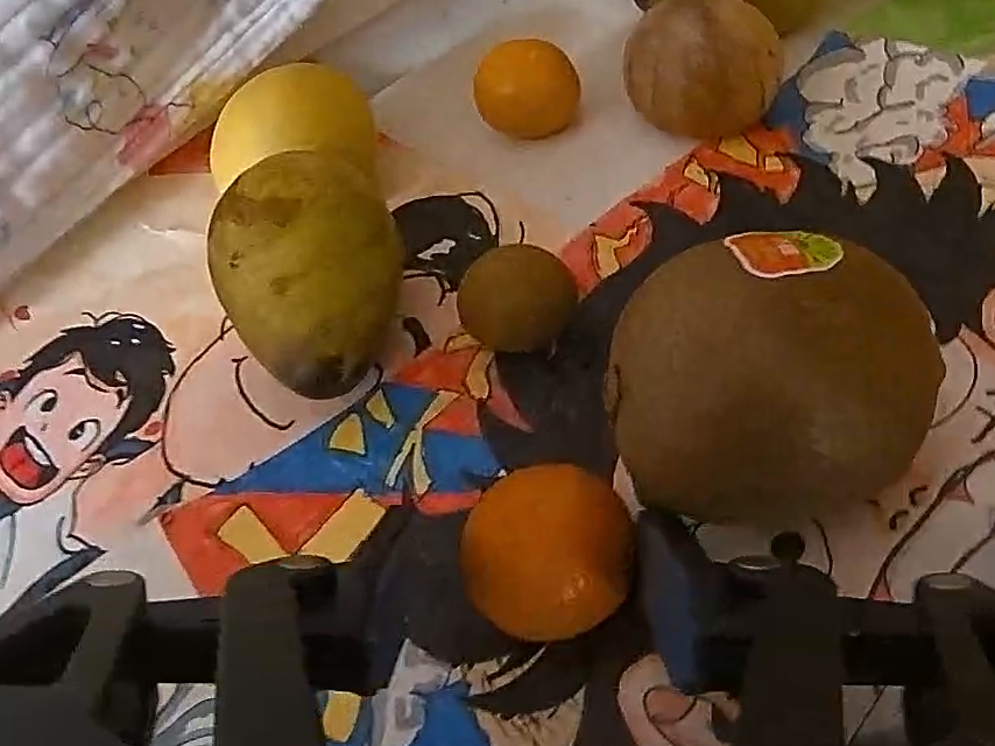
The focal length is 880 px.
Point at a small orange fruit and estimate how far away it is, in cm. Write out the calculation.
Location: (548, 548)
Endpoints: (466, 593), (628, 513)
Size in the image = sqrt((628 - 466)**2 + (593 - 513)**2) = 181 px
True size ~ 3.2 cm
Distance = focal length * true size / size in the image = 880 * 3.2 / 181 = 15.6 cm
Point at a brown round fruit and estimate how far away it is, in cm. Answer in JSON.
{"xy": [701, 62], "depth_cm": 23.5}
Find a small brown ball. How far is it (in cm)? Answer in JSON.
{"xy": [514, 296], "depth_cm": 20.2}
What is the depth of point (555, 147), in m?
0.27
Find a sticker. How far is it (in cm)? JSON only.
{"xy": [787, 254], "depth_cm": 14.6}
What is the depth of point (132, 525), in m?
0.21
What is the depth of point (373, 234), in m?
0.21
